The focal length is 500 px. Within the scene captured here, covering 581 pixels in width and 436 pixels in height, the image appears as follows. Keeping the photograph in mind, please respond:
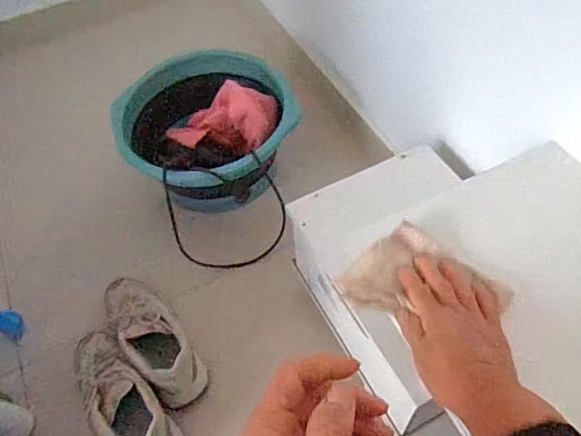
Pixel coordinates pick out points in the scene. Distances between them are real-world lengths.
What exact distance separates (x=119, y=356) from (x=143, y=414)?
10.2cm

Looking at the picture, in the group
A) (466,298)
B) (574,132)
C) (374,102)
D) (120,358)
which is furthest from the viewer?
(374,102)

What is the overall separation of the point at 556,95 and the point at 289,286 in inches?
22.50

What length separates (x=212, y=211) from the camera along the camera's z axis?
0.911m

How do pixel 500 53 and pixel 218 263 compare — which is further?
pixel 218 263

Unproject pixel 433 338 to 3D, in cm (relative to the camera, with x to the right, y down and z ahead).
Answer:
(12.7, 10.7, 44.3)

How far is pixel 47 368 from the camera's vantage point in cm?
105.5

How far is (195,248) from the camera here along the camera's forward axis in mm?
910

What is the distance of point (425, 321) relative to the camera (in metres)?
0.451

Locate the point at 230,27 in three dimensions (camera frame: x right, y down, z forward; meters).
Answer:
(-0.176, -0.563, 1.469)

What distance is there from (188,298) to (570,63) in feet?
2.379

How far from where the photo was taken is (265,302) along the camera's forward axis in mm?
990

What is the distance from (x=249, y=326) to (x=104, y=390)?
0.314 metres

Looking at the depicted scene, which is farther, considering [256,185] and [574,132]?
[256,185]

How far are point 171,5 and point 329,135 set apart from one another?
670 mm

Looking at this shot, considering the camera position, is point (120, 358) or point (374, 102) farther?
point (374, 102)

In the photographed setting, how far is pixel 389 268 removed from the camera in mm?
515

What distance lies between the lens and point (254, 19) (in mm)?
1494

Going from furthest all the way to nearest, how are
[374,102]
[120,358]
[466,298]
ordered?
[374,102] > [120,358] > [466,298]

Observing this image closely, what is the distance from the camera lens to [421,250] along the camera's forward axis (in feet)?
1.726

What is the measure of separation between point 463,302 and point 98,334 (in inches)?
24.36

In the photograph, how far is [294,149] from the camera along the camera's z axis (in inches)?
44.07

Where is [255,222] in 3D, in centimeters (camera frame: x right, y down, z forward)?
(-6.8, 0.9, 95.3)
